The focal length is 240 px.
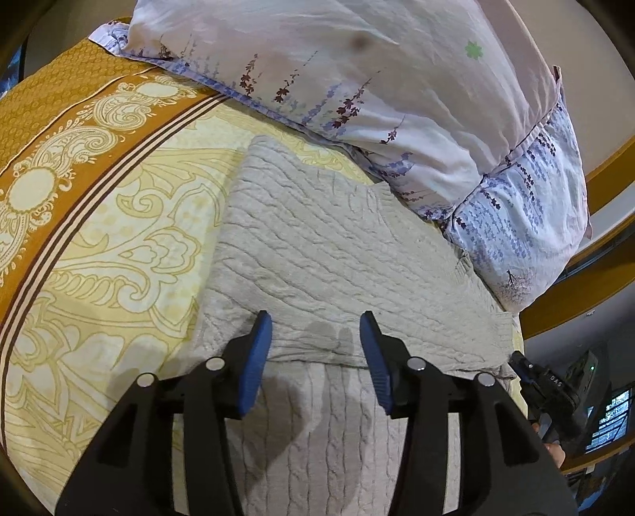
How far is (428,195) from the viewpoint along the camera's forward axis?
28.0cm

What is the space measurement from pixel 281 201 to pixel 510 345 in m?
0.46

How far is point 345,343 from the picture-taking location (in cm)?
14.4

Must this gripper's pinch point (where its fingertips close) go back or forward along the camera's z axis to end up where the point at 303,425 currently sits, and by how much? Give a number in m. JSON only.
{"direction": "back", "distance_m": 0.023}

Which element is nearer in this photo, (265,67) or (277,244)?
(277,244)

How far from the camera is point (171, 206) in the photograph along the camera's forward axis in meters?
0.13

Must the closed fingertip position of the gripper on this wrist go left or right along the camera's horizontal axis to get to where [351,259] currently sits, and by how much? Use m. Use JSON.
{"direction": "right", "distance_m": 0.026}

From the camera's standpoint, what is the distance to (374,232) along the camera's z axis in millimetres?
216

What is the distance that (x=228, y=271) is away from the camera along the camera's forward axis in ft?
0.38

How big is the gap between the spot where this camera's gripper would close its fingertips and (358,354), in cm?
4.1

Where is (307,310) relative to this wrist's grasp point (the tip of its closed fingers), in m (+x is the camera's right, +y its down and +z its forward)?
(-0.005, -0.006, 0.008)

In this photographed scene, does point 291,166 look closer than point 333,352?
No

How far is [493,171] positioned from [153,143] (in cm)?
42.1

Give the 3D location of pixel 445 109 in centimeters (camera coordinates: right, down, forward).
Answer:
(14.1, -16.4, 20.2)

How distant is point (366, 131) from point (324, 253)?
14.9 cm

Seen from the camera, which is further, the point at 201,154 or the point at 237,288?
the point at 201,154

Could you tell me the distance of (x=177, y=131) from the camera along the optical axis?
0.495 feet

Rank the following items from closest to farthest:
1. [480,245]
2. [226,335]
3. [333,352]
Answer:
[226,335], [333,352], [480,245]

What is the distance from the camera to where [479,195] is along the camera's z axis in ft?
1.01

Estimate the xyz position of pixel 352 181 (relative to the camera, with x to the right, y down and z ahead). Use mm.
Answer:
(36, -78, 232)

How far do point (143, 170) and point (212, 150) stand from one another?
5.8 centimetres

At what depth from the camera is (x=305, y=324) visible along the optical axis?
13.4cm

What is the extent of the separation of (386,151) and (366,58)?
0.11m

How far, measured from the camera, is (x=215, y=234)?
0.14 m

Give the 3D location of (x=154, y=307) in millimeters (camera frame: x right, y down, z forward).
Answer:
(-79, 23, 99)

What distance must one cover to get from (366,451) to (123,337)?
0.15m

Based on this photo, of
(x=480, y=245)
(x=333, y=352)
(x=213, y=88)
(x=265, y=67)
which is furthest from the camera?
(x=480, y=245)
